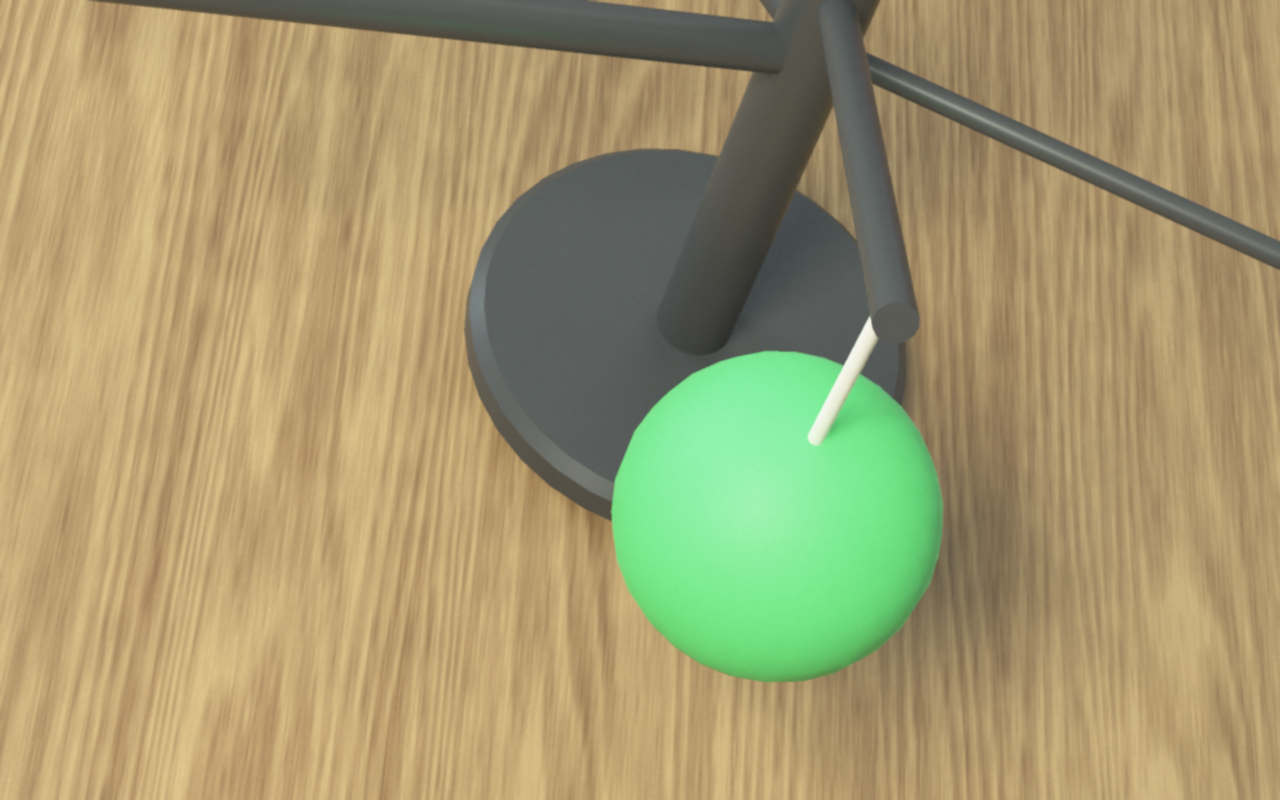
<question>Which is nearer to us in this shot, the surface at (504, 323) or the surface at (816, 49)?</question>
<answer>The surface at (816, 49), it seems.</answer>
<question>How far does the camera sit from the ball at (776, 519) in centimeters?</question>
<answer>Approximately 48.2 cm.</answer>
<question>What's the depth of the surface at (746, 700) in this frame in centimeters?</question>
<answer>The depth is 62.0 cm.</answer>
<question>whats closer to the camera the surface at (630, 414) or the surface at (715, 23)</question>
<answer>It looks like the surface at (715, 23) is nearer.</answer>
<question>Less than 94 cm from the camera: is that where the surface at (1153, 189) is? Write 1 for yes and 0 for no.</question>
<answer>1</answer>
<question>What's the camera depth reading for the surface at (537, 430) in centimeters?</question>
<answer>63.0 cm from the camera.</answer>
